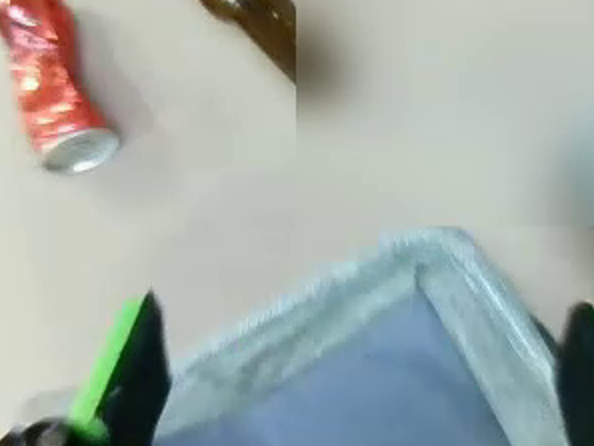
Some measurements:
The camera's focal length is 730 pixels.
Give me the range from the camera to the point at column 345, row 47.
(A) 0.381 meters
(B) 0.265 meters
(A)

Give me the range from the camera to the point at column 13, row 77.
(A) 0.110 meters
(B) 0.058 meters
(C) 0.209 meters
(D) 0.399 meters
(D)

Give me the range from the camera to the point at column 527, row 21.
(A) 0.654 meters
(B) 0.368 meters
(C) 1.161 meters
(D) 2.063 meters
(B)

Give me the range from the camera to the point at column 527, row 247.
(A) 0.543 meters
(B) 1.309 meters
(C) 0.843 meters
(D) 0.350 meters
(D)

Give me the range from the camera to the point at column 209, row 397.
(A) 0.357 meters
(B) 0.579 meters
(A)

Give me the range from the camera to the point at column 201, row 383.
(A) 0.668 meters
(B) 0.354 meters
(B)

